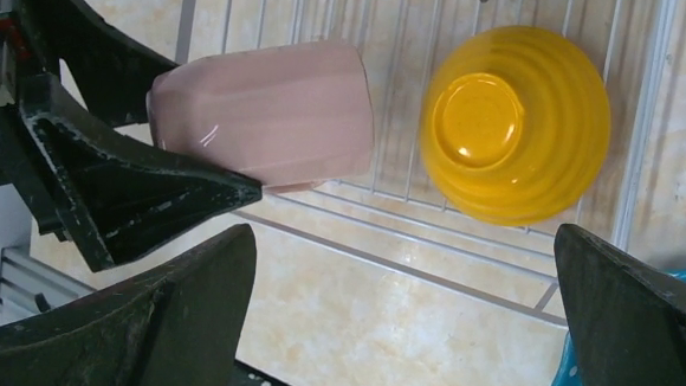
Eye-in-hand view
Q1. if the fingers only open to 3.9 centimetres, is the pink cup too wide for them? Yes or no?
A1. yes

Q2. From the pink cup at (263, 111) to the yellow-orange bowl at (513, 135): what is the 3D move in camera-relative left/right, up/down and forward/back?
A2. 13.1 centimetres to the right; 1.1 centimetres down; 1.4 centimetres forward

